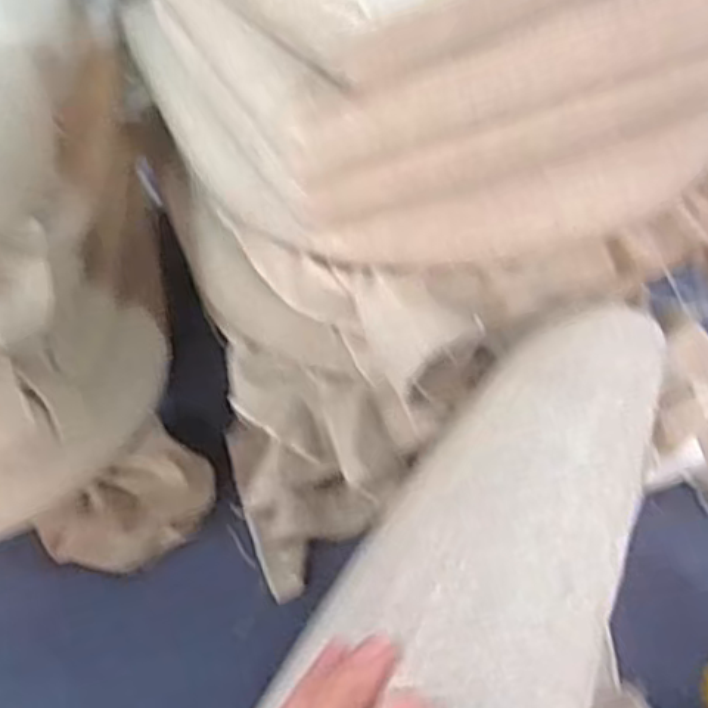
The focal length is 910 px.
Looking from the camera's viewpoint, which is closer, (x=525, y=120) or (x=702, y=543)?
(x=525, y=120)

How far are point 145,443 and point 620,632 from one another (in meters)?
0.464

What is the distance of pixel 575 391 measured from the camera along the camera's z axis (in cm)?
42.1

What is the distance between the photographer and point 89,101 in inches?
30.16

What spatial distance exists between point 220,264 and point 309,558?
0.891 ft

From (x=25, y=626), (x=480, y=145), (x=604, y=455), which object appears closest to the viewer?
(x=604, y=455)

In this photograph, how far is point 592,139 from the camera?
0.605 meters

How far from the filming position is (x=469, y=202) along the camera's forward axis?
600mm

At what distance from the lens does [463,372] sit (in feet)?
2.103

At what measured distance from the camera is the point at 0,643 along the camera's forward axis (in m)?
0.778

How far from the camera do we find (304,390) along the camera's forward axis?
0.800 metres

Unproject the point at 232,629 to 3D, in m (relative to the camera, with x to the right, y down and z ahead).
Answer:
(-0.104, 0.229, 0.791)

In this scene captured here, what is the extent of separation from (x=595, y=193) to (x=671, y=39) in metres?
0.116

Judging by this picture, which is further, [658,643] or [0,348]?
[658,643]

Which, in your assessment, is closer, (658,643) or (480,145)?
(480,145)

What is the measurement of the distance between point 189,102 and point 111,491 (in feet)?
1.273

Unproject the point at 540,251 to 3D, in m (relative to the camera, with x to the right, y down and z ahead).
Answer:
(0.129, -0.073, 0.639)

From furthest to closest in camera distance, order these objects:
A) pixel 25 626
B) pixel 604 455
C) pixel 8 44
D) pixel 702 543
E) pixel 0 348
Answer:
pixel 702 543 → pixel 25 626 → pixel 8 44 → pixel 0 348 → pixel 604 455

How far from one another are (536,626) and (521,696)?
2.9 cm

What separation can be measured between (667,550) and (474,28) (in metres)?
0.599

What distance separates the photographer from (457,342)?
2.012 feet

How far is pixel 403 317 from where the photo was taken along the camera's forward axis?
629mm

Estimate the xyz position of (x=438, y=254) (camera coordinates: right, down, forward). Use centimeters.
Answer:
(5.8, -7.0, 62.8)
